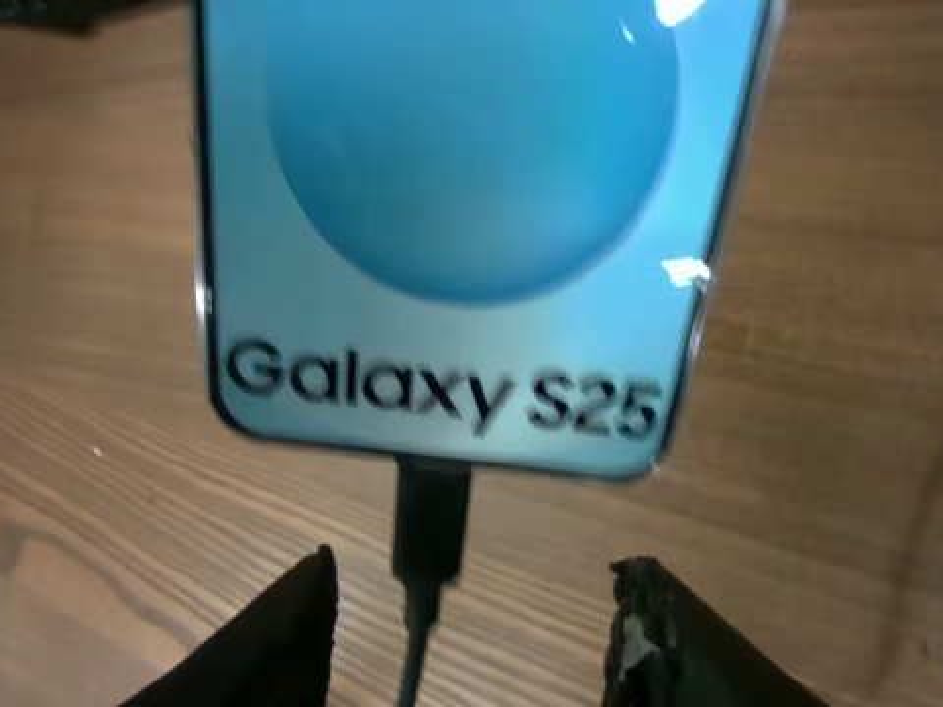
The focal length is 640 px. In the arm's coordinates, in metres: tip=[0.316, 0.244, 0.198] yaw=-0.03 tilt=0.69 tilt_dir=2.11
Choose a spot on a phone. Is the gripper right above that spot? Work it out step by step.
Phone: at (472, 150)
Where the gripper would land: (674, 488)
Error right in the picture ≈ 0.007 m, after correcting for the viewing angle (in raw pixels, the point is left of the landing spot)
Error up in the picture ≈ 0.059 m
Picture right, in the arm's axes = (cos(yaw), sin(yaw)) = (cos(-0.03), sin(-0.03)) = (1.000, -0.030)
Picture up, in the arm's axes = (-sin(yaw), cos(yaw)) = (0.030, 1.000)
Move = error right · picture right + error up · picture up = 0.007 · (1.000, -0.030) + 0.059 · (0.030, 1.000) = (0.009, 0.059) m
New position = tip + move = (0.316, 0.244) + (0.009, 0.059) = (0.325, 0.303) m
Length of the move = √(0.009² + 0.059²) = 0.060 m
Lined up (within 0.02 m)? 0.060 ≥ 0.02, so no
